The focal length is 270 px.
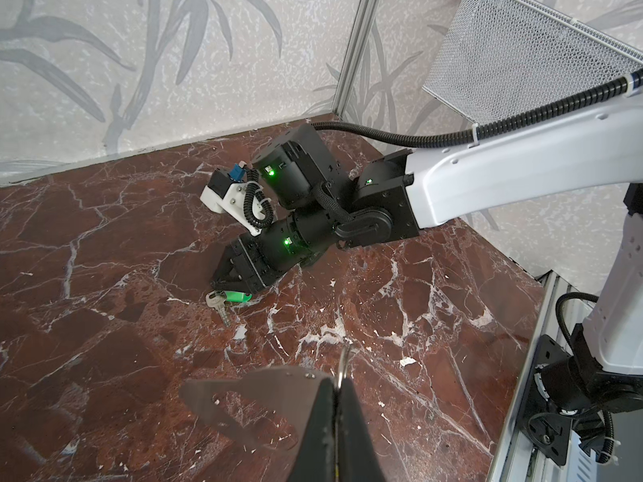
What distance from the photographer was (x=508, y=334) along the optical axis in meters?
0.477

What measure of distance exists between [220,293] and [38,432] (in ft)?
0.646

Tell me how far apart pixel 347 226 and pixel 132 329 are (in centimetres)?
28.5

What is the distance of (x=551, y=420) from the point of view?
1.259ft

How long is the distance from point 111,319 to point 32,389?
0.265 feet

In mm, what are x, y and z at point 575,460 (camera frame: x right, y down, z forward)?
(366, 296, 368)

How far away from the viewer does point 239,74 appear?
0.591m

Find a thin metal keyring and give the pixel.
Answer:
[344, 360]

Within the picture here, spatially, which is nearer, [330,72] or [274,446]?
[274,446]

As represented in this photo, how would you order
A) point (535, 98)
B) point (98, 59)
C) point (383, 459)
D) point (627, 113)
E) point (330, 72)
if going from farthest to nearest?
point (330, 72) → point (535, 98) → point (98, 59) → point (383, 459) → point (627, 113)

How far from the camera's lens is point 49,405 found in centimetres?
28.2

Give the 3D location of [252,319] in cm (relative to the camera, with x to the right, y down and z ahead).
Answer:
(-9.4, 10.1, 38.1)

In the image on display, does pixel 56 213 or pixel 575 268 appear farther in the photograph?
pixel 575 268

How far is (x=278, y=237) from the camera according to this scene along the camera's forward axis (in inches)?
12.56

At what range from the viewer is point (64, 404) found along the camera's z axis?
0.285 m

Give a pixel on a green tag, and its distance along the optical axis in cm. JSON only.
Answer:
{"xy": [235, 297], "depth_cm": 38.9}

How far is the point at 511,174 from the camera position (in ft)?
0.674

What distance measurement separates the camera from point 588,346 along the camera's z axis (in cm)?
32.7

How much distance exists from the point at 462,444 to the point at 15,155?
29.42 inches
